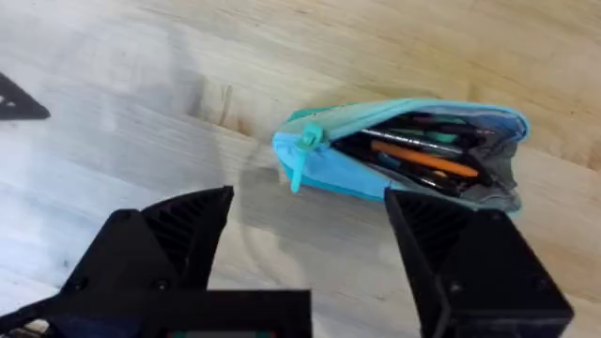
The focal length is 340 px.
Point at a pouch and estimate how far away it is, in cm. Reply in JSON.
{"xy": [320, 167], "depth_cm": 31.3}
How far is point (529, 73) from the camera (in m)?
0.371
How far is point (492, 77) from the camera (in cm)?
37.2
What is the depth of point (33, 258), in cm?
38.3
